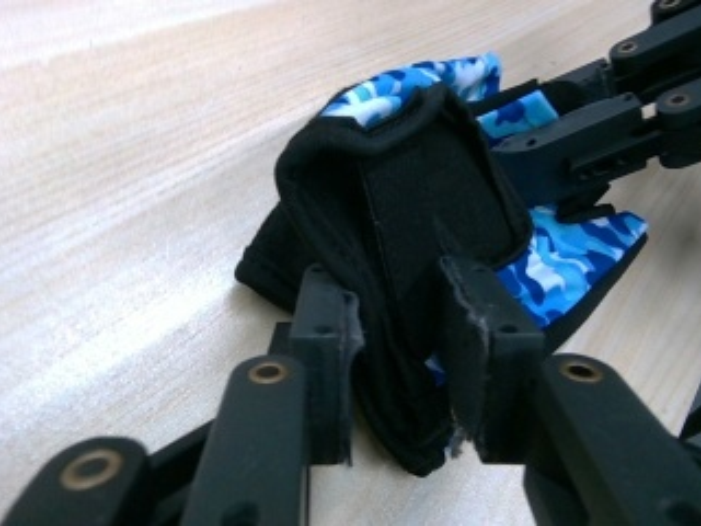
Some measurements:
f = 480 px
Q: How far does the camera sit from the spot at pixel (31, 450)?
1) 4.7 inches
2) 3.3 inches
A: 2) 3.3 inches
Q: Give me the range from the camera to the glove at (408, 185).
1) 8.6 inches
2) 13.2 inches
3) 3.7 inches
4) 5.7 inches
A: 3) 3.7 inches
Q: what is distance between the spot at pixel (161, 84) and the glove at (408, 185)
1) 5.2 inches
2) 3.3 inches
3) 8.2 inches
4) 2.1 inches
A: 2) 3.3 inches
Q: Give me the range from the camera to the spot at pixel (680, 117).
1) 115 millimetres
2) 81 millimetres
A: 1) 115 millimetres
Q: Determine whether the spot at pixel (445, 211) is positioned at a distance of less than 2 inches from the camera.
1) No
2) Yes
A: 1) No
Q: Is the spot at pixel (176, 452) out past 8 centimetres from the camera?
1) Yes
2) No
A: 2) No
